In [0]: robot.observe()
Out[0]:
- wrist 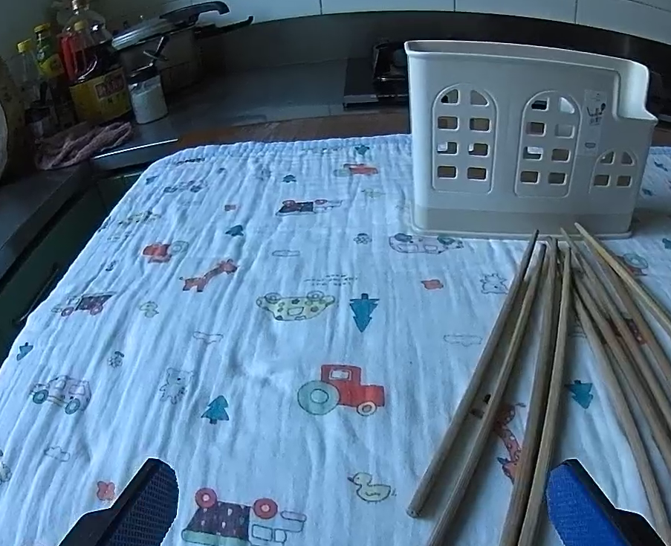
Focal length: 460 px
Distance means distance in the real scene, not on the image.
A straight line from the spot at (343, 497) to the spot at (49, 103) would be 0.894 m long.
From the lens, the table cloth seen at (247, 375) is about 0.253 m away.
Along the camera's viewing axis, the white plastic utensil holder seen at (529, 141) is 0.294 m out.
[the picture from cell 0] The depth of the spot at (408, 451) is 0.201 m.
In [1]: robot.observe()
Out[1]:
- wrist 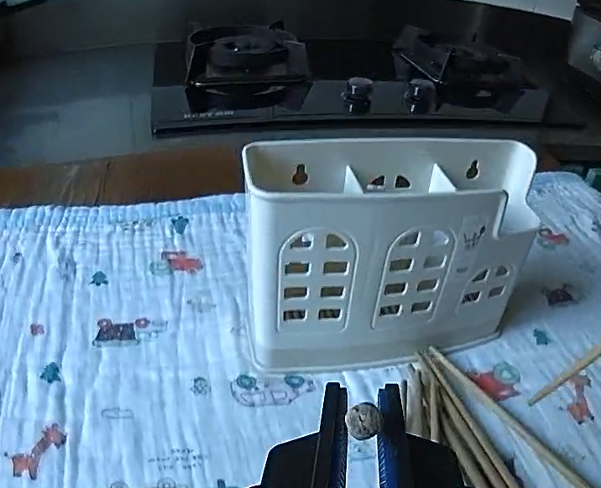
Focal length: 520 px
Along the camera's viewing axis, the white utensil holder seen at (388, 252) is 0.295 m out.
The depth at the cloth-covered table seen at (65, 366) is 0.337 m.
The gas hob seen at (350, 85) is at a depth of 0.773 m.
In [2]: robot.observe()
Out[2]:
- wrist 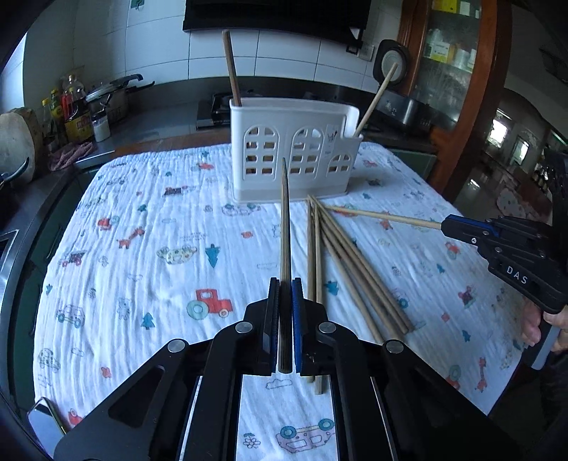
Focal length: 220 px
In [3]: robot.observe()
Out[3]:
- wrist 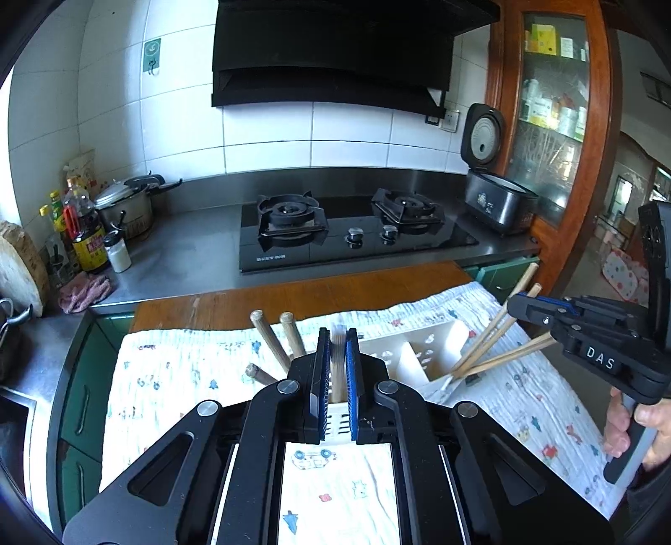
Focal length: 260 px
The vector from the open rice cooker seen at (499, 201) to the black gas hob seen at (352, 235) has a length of 0.597 m.
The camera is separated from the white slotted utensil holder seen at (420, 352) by 0.279 m.
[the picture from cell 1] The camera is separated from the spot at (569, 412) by 0.319 m.
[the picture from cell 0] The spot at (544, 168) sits 0.304 m from the camera.
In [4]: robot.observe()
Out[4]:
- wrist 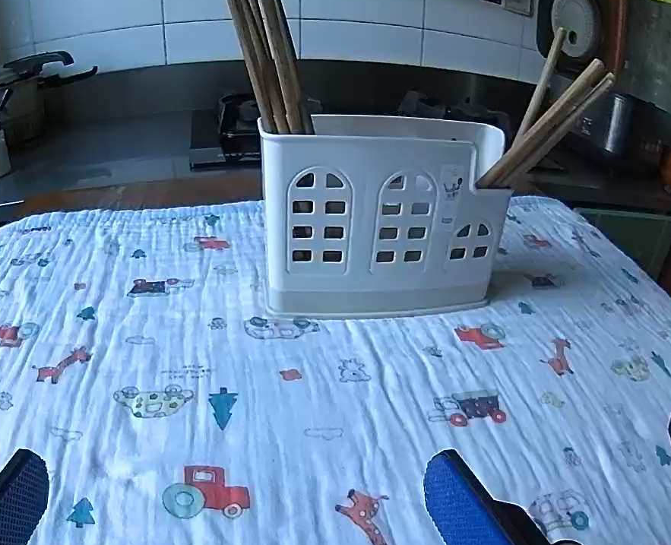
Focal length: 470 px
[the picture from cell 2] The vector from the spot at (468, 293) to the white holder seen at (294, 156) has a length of 0.328 m.
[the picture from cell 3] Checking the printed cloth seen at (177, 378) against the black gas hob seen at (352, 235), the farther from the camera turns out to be the black gas hob.
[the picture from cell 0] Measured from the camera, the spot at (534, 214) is 0.327 m away.
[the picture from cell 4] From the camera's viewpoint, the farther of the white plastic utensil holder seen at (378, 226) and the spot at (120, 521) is the white plastic utensil holder seen at (378, 226).
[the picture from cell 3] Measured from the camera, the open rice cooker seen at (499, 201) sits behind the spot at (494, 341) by 0.587 m.
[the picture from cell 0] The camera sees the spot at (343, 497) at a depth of 0.187 m.
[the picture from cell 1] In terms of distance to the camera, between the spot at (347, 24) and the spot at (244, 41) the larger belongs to the spot at (347, 24).
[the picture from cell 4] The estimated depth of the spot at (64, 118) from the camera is 0.962 m.
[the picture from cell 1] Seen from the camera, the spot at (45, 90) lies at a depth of 0.776 m.
